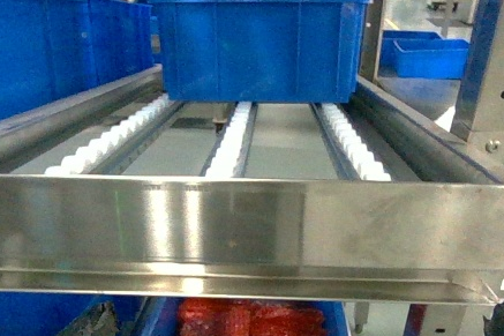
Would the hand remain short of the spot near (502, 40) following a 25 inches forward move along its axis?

No

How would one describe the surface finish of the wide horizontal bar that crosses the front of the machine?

It is smooth, shiny bare metal that shows blurred reflections.

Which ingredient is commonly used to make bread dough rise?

Yeast

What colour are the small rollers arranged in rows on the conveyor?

The small rollers are white.

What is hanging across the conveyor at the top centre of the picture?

A blue strip curtain

